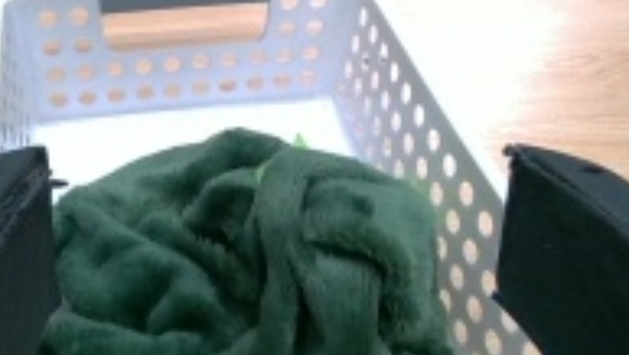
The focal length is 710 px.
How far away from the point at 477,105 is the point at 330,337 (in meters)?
0.243

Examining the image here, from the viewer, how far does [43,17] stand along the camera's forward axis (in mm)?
298

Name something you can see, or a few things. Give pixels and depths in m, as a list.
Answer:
- green cloth (265, 333): 0.191 m

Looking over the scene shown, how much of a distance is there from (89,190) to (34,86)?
0.287ft

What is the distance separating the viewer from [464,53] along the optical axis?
1.413 feet

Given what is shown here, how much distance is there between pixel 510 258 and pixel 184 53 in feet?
0.832

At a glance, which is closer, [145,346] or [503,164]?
[145,346]

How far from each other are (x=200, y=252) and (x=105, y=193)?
0.045 metres

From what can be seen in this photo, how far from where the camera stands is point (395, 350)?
216 millimetres

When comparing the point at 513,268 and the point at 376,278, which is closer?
the point at 513,268

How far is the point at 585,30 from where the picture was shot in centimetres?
46.5

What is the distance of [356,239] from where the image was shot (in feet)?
0.625

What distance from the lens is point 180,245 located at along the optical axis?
0.824 feet

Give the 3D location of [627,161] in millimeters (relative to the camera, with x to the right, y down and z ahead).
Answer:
(155, -9, 383)

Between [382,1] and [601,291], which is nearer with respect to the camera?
[601,291]

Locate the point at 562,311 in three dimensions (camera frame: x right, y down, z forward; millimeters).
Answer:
(30, 17, 94)

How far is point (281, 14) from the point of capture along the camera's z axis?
1.103 ft

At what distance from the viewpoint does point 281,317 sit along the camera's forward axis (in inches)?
7.54
